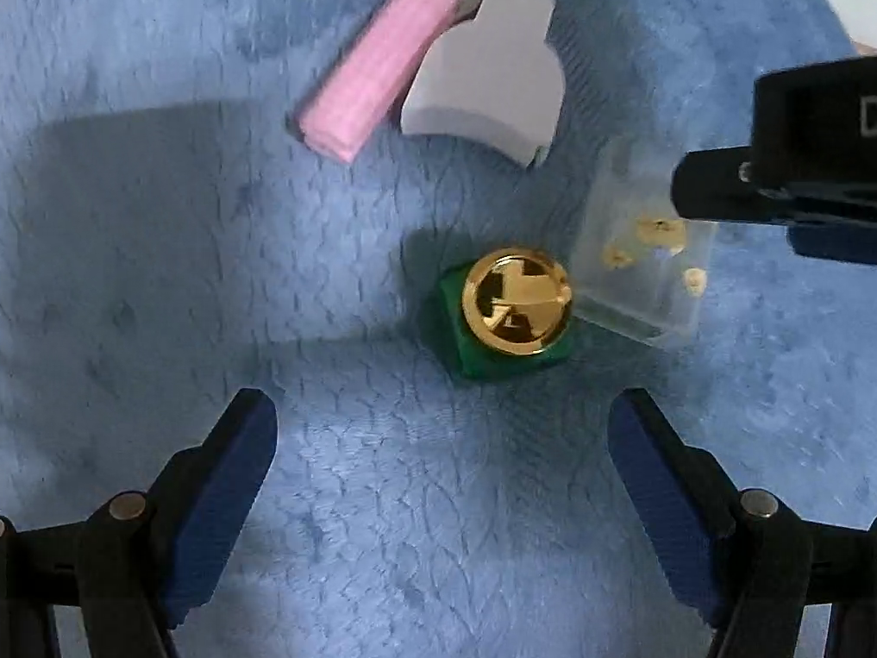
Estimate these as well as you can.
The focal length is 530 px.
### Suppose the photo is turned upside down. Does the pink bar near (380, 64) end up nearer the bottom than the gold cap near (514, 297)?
yes

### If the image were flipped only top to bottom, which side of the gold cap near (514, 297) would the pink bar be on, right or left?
left

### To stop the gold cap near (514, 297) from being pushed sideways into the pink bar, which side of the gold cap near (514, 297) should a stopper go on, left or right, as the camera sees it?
left

